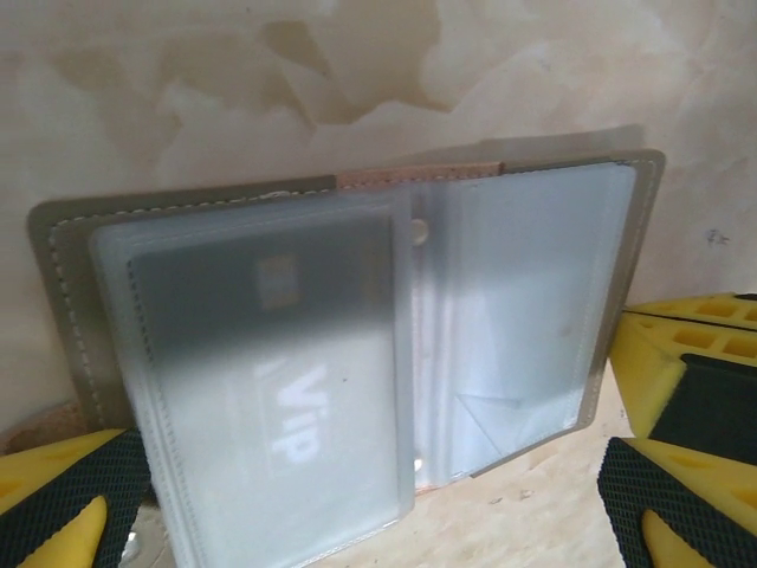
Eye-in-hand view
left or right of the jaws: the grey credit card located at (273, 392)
left

